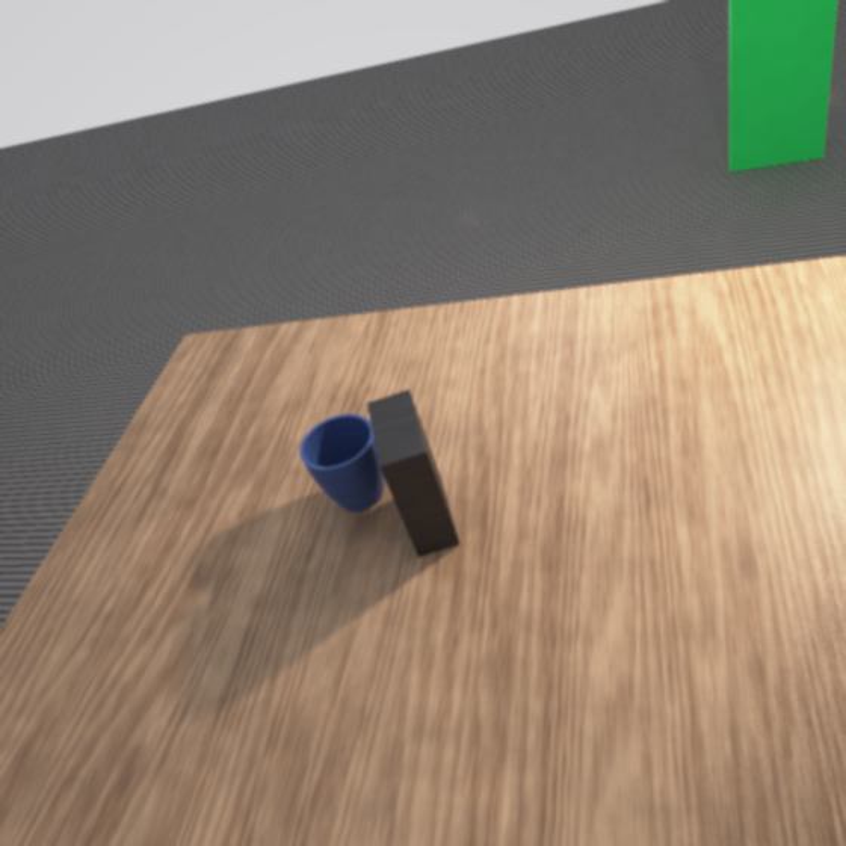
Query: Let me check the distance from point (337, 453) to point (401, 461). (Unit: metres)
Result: 0.18
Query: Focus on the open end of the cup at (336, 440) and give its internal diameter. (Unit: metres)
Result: 0.07
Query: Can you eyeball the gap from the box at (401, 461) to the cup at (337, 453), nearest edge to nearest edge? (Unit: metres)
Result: 0.01
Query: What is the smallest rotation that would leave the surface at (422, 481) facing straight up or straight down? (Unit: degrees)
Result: 90
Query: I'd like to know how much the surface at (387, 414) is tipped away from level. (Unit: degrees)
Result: 0
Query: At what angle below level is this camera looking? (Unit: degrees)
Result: 40
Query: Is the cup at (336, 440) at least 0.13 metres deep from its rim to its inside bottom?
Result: no
